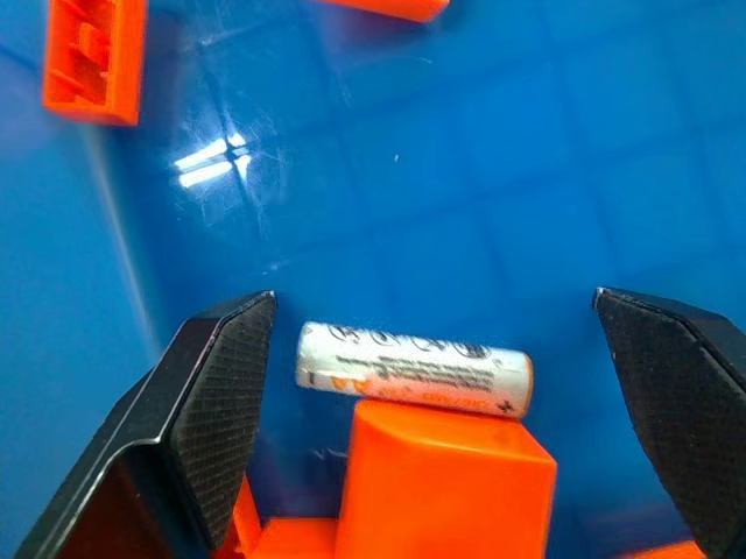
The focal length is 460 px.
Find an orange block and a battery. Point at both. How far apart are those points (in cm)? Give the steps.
Orange block: at (444, 483), depth ≈ 7.8 cm
Battery: at (356, 361), depth ≈ 9.5 cm
Offset in the image plane ≈ 2.4 cm
Depth offset = 9.5 - 7.8 = 1.7 cm
Distance = sqrt(offset in the image plane^2 + depth offset^2) = sqrt(2.4^2 + 1.7^2) = 2.9 cm
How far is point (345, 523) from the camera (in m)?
0.083
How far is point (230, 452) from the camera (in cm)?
7.4
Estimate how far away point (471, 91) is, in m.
0.104
